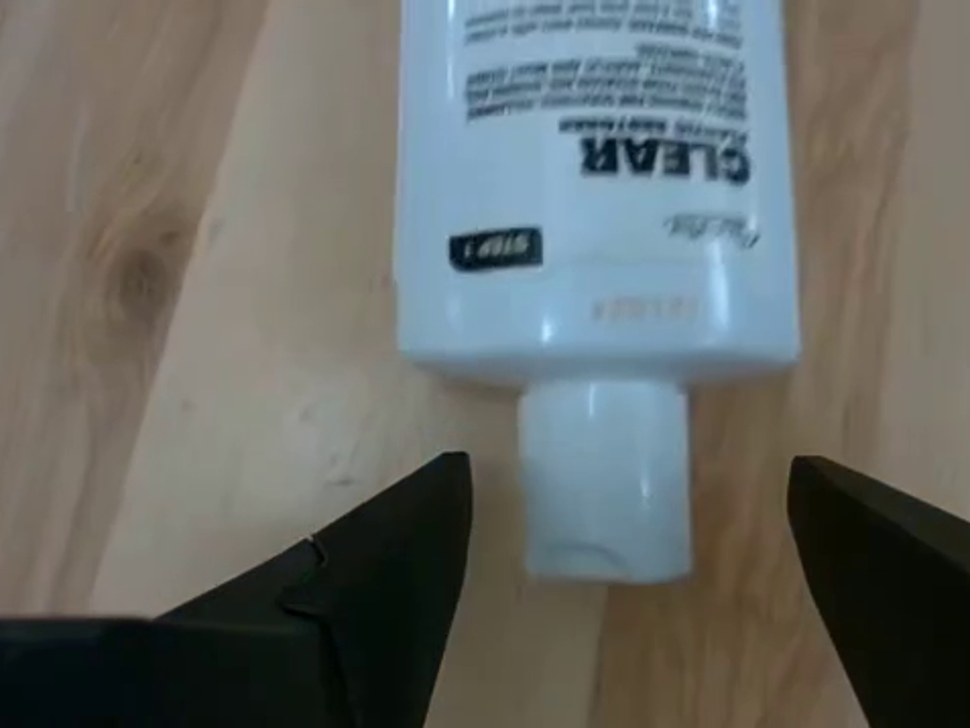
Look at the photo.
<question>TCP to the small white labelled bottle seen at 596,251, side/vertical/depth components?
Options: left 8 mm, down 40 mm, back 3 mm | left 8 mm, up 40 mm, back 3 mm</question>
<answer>left 8 mm, up 40 mm, back 3 mm</answer>
